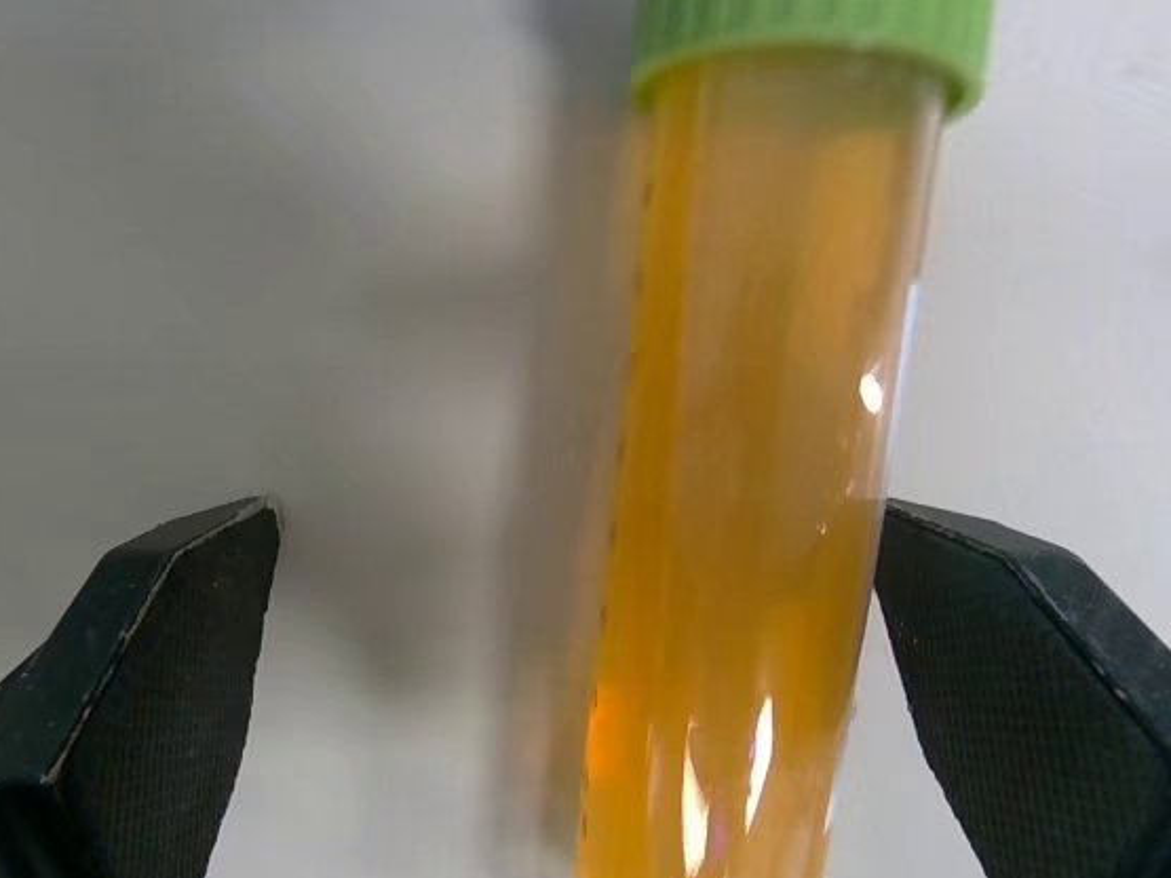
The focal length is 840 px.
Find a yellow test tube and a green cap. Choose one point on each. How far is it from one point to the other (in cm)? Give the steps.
Yellow test tube: at (802, 72), depth ≈ 7.4 cm
Green cap: at (901, 1), depth ≈ 7.4 cm
Difference in the image plane ≈ 1.1 cm
Depth difference = 7.4 - 7.4 = 0.0 cm
Total distance = √(difference in the image plane² + depth difference²) = √(1.1² + 0.0²) = 1.1 cm
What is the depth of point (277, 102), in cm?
9.8
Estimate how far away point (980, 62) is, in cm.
8.2
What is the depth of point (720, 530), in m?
0.082
